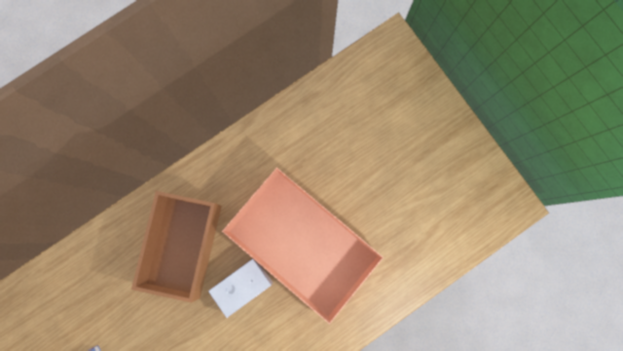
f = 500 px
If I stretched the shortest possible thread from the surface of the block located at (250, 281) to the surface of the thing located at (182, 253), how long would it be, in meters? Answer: 0.022
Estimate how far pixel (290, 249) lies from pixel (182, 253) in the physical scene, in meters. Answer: 0.222
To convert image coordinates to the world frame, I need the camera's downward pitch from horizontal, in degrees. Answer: 83
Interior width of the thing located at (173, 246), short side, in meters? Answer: 0.105
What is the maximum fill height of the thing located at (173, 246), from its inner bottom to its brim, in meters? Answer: 0.067
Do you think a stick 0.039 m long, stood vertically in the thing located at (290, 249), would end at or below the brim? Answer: yes
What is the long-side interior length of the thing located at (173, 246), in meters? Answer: 0.180
